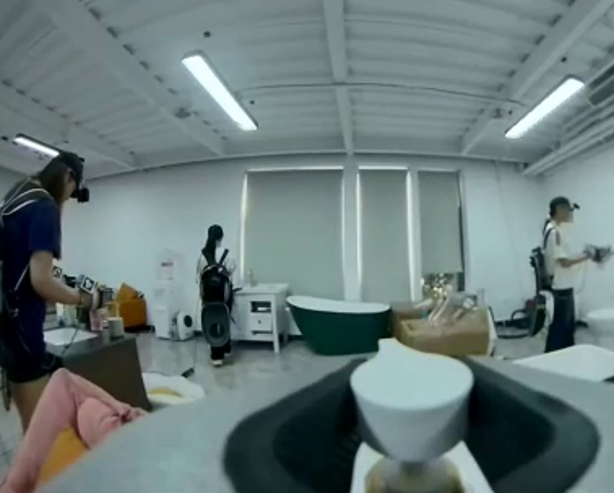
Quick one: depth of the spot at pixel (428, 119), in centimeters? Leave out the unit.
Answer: 284.0
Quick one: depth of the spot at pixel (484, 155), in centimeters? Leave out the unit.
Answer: 308.4
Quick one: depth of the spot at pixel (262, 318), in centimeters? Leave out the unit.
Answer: 308.0
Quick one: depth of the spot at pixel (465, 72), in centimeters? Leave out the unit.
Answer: 189.3
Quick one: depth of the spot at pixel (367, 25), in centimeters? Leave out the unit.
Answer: 165.2
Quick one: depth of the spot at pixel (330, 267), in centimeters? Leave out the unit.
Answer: 364.1
